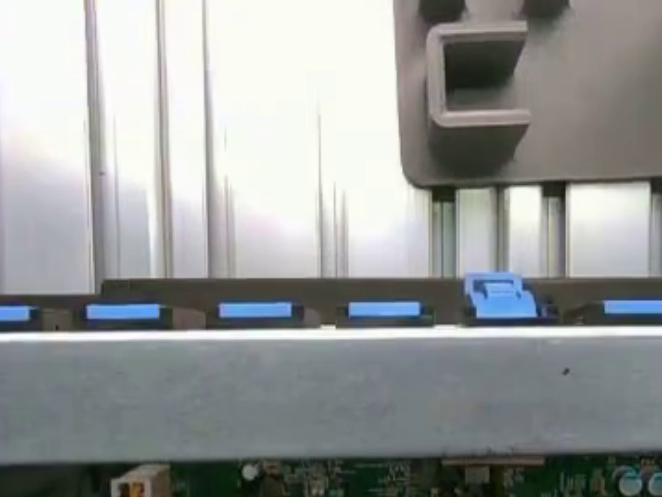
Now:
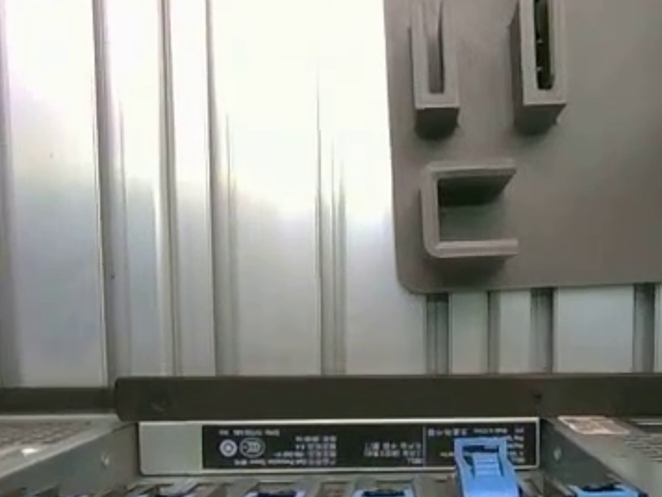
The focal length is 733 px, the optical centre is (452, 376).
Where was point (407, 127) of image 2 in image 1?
[411, 8]
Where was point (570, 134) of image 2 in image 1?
[583, 21]
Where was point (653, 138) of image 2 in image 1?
out of view
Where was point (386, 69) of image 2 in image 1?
out of view
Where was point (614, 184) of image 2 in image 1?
[630, 74]
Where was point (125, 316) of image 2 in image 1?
[113, 215]
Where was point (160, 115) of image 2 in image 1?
[149, 2]
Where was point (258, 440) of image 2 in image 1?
hidden
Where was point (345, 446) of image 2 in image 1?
hidden
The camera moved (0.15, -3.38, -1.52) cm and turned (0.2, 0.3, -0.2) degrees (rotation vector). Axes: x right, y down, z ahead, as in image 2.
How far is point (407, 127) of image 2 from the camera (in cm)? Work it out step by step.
Same point in image 1: (411, 8)
Lens distortion: small
Corrected for the turn = (411, 8) rotated by (-0.2, -0.3, 0.2) degrees = (409, 11)
Disparity in y = 11 − 127 = -116 px
Pixels from centre = 11 − 376 = -365 px
Depth = (focal length × move down − pixels from centre × move ahead) ÷ disparity = (733 × (-3.38) − (-365) × (-1.52)) ÷ (-116) = (-2477.54 − 554.8) ÷ (-116) = -3032.34 ÷ (-116) = 26.1 cm
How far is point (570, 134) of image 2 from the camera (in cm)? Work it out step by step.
Same point in image 1: (583, 21)
Lens distortion: small
Corrected for the turn = (583, 21) rotated by (-0.2, -0.3, 0.2) degrees = (580, 25)
Disparity in y = 25 − 134 = -109 px
Pixels from centre = 25 − 376 = -351 px
Depth = (focal length × move down − pixels from centre × move ahead) ÷ disparity = (733 × (-3.38) − (-351) × (-1.52)) ÷ (-109) = (-2477.54 − 533.52) ÷ (-109) = -3011.06 ÷ (-109) = 27.6 cm
